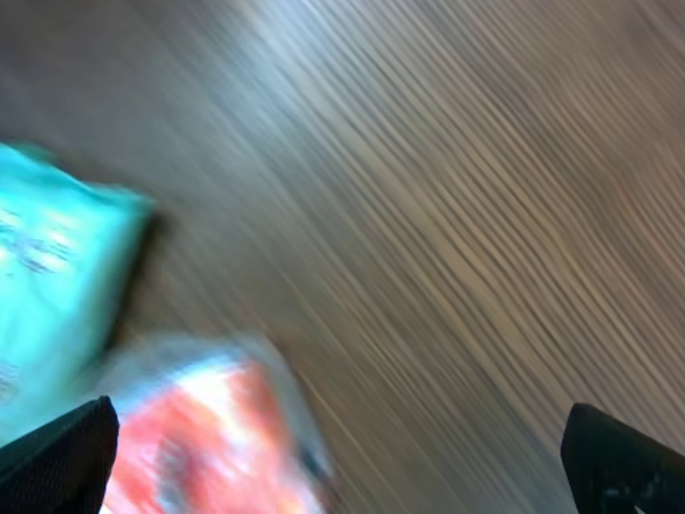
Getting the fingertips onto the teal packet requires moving 3.5 inches left, 0.9 inches up and 1.7 inches forward.
